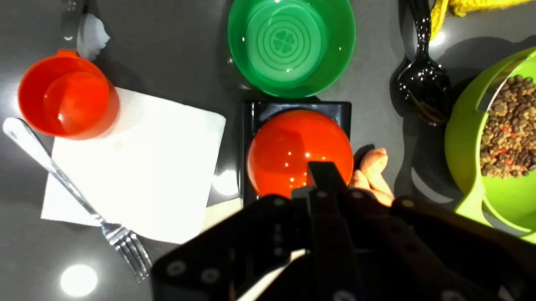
To drag the white napkin near (138, 169) toward the middle of the image, which side of it do you hold, left or right?
Right.

If the white napkin near (138, 169) were pushed to the left in the image, would it end up nearer the photo's centre?
No.

